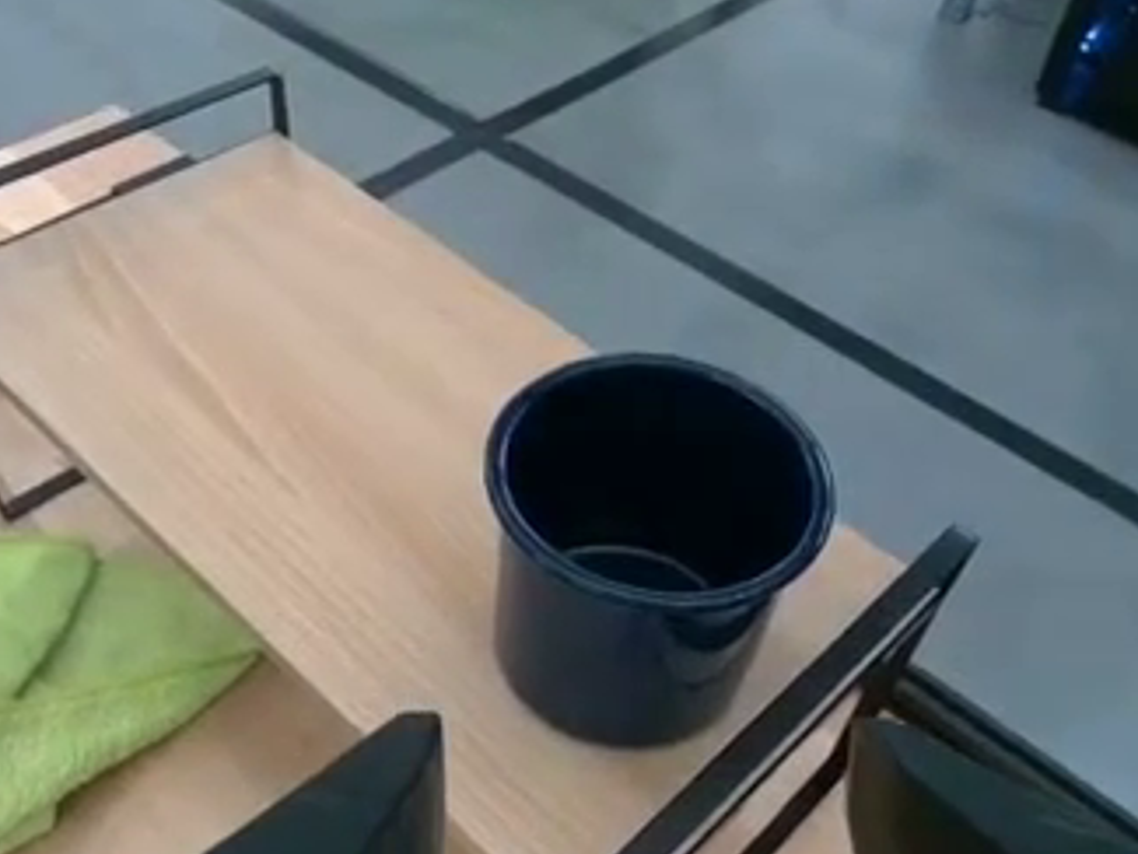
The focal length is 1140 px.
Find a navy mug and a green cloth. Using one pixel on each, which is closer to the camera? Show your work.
Navy mug: at (653, 547), depth ≈ 40.3 cm
Green cloth: at (22, 691), depth ≈ 51.2 cm
Depths: 40.3 < 51.2
Closer: navy mug
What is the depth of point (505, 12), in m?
2.824
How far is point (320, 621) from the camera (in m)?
0.395
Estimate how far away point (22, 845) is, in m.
0.484
